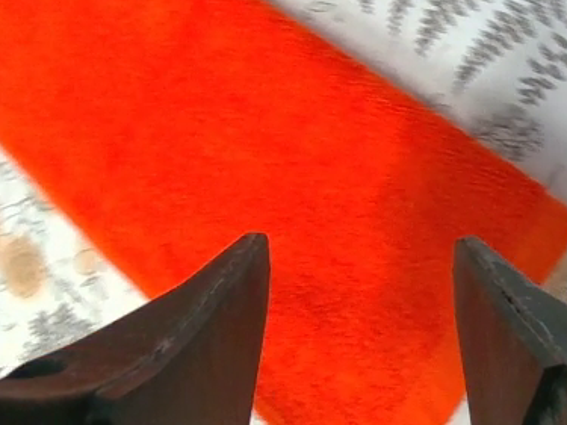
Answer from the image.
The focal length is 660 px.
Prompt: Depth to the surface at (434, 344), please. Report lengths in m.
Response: Roughly 0.214 m from the viewpoint.

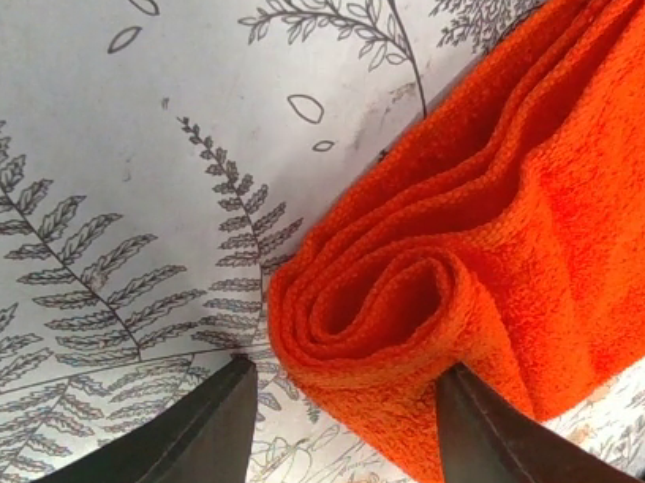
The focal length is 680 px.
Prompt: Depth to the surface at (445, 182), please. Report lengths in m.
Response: Roughly 0.135 m from the viewpoint.

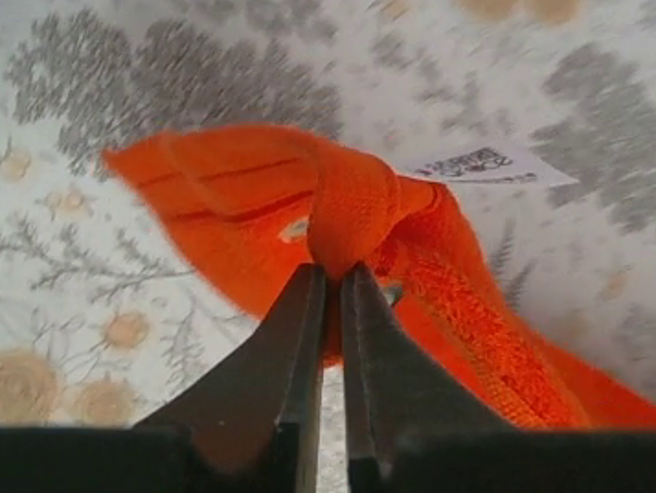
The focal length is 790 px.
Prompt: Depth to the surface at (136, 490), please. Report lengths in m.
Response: Roughly 0.034 m from the viewpoint.

